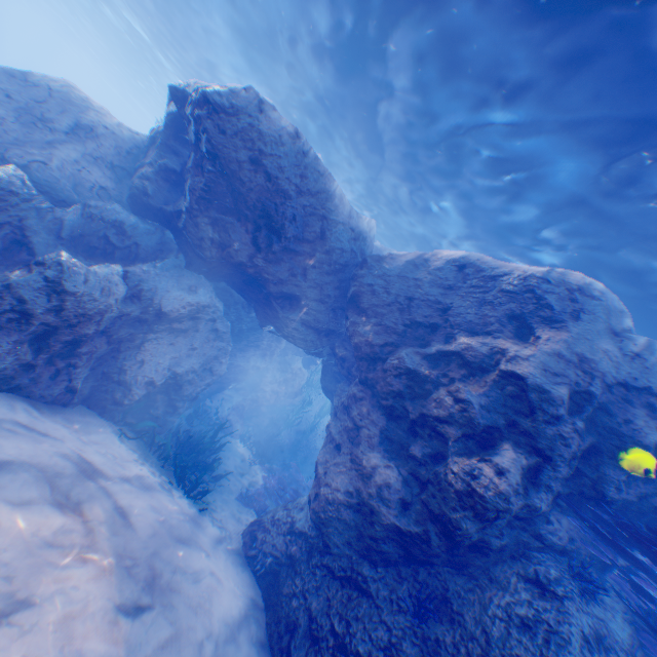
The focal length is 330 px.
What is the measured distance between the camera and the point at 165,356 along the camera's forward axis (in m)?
8.02

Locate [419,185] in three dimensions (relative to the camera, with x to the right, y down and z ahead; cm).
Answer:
(363, -572, 1312)

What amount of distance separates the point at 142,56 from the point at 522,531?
39.0 m

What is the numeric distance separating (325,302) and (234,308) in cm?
333

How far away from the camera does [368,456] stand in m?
6.63

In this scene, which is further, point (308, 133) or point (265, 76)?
point (308, 133)

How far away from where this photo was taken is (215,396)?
13.7m

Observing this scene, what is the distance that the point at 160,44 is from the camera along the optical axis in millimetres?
21766

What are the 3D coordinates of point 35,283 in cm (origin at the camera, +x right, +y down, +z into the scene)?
(-454, -69, 509)

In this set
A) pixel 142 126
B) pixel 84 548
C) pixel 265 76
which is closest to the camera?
pixel 84 548

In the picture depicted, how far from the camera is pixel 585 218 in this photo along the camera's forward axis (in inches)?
343

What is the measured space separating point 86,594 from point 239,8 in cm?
1724

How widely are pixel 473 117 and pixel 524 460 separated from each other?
334 inches

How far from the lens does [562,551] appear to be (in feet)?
17.9

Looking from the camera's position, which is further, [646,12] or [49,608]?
[646,12]

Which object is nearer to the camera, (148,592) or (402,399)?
(148,592)

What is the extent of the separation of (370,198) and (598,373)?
14.5 m

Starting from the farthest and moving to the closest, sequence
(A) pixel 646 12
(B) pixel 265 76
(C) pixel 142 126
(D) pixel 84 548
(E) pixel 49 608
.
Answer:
(C) pixel 142 126
(B) pixel 265 76
(A) pixel 646 12
(D) pixel 84 548
(E) pixel 49 608

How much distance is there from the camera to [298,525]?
7.29 metres

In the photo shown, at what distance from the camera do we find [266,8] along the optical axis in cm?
1120

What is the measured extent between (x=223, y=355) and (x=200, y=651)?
6.59 meters

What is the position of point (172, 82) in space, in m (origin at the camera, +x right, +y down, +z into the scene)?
(-12.80, -20.23, 27.03)

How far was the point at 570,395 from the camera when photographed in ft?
17.8
